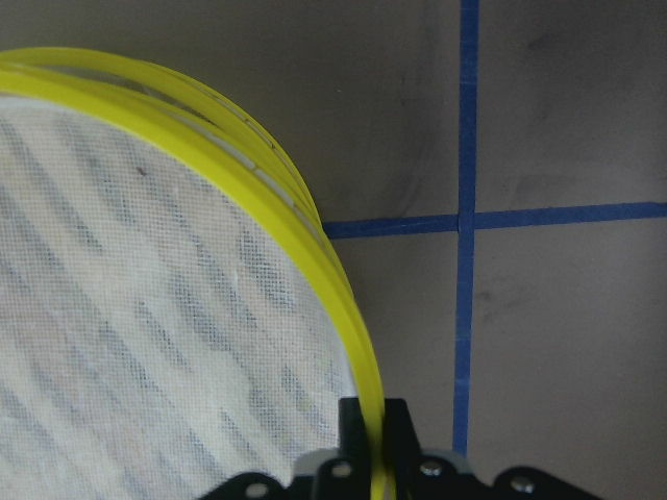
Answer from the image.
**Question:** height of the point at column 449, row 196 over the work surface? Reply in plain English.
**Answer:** Its height is 0.0 cm.

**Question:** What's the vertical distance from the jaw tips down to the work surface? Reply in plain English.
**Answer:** The drop is 13.0 cm.

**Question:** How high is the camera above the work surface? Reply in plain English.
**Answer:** The camera is at 27.0 cm.

